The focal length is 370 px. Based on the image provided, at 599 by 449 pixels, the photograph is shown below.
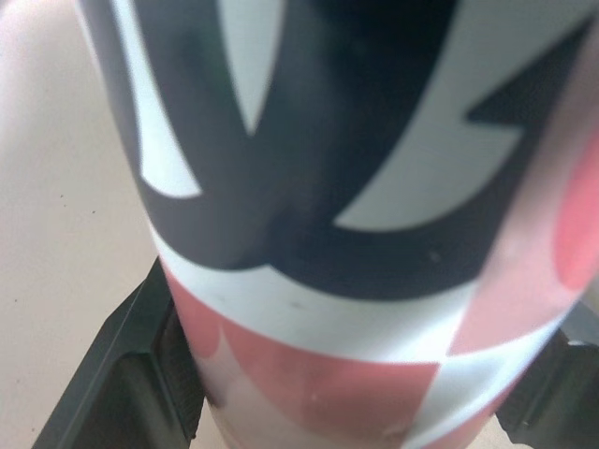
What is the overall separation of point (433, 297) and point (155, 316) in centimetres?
4.5

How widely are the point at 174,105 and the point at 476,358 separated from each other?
0.059 metres

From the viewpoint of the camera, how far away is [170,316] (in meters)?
0.062

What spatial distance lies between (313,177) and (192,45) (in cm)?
2.0

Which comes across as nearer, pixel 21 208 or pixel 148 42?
pixel 148 42

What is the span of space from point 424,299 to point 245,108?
35mm

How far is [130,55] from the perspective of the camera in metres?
0.046

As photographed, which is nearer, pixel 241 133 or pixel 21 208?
pixel 241 133

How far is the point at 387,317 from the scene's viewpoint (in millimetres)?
54

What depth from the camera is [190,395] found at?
2.62 inches

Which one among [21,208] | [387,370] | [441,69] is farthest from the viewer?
[21,208]

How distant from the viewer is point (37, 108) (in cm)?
19.8

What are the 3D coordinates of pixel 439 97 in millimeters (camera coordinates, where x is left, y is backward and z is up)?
(-15, -39, 13)

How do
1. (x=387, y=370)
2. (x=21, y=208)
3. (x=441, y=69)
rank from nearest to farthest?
(x=441, y=69)
(x=387, y=370)
(x=21, y=208)

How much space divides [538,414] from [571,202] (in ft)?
0.134

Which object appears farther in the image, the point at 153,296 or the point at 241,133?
the point at 153,296

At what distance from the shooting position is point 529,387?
0.064 meters

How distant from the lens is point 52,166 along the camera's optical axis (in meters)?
0.177

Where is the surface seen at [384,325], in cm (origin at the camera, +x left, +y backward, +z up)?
(-1.2, -5.4, -1.5)

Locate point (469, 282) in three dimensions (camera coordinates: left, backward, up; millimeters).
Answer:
(-23, -51, -9)

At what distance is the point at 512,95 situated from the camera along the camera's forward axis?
0.039m

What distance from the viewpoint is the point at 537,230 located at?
0.158 feet
